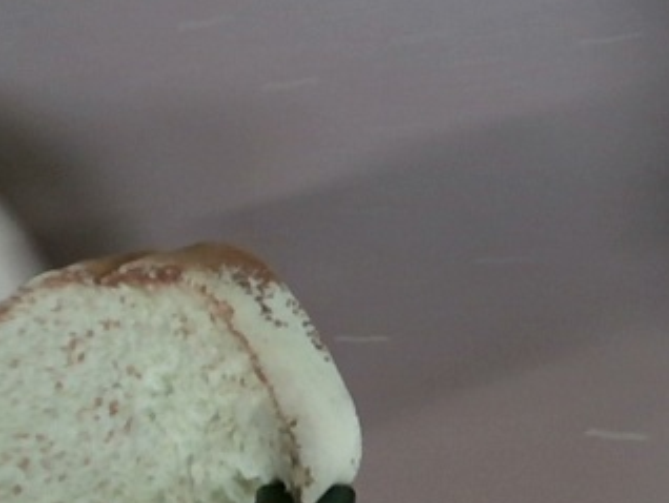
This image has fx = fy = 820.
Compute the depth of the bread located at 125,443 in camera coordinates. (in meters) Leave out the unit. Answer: 0.17
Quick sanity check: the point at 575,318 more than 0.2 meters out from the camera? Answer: Yes
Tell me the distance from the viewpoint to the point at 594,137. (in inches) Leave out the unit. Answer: 14
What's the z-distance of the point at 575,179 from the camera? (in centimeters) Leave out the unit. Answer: 36
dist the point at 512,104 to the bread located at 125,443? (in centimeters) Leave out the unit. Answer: 23
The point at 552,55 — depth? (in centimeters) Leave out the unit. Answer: 34
